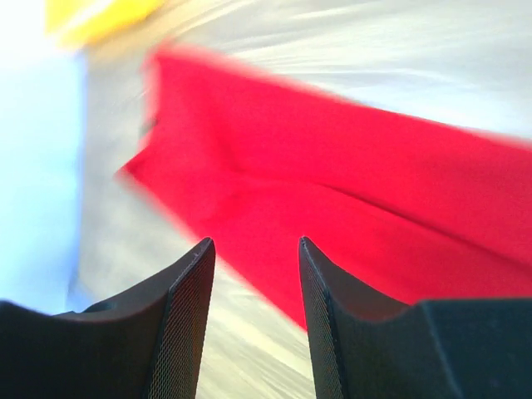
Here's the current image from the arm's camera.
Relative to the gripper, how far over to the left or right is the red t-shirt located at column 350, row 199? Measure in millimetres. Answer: 71 millimetres right
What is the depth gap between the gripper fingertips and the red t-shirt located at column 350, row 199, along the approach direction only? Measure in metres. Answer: about 0.083 metres
